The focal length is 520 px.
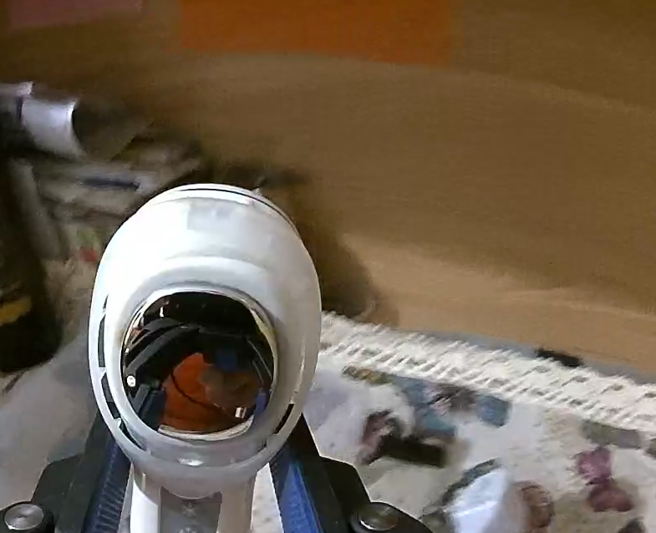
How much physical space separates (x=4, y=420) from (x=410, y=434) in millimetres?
273

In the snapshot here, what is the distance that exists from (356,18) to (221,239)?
1.001 feet

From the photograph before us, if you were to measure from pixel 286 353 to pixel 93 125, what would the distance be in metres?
0.362

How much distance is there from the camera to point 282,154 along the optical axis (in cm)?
40.7

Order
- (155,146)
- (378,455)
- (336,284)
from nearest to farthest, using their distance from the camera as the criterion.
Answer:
(378,455)
(155,146)
(336,284)

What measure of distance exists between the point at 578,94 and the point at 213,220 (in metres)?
0.330

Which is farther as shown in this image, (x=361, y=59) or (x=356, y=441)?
(x=361, y=59)

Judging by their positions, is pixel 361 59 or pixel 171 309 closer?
pixel 171 309

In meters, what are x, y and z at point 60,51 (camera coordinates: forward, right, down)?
(0.396, -0.231, -0.203)

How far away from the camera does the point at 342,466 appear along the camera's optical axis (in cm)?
9.5

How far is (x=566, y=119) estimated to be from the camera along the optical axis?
1.098ft

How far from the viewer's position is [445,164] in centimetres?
37.9

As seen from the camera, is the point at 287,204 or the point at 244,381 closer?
the point at 244,381

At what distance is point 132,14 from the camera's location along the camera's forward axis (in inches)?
14.47

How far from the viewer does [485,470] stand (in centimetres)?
29.9

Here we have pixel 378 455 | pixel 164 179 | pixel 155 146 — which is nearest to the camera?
pixel 378 455

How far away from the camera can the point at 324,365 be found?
1.190 ft

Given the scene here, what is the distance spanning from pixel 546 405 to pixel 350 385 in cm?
14.6

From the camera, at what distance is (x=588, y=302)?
0.397 meters

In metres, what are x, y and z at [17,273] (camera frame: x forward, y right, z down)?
(0.315, -0.215, 0.003)

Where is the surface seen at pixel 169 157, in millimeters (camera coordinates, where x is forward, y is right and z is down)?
(376, -118, -85)

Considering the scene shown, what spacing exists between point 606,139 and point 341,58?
203mm

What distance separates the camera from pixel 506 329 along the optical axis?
0.428 metres
